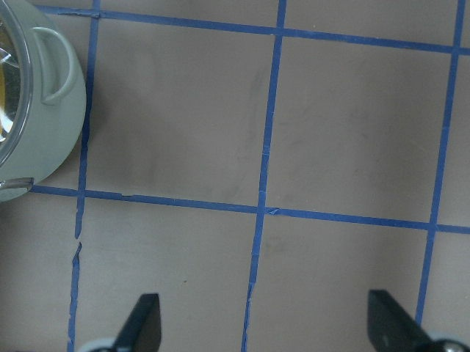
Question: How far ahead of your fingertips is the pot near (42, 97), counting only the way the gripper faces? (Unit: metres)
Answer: about 0.181 m

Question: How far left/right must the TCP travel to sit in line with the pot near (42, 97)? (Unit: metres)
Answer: left by 0.202 m

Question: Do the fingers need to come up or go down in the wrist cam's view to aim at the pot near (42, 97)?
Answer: up

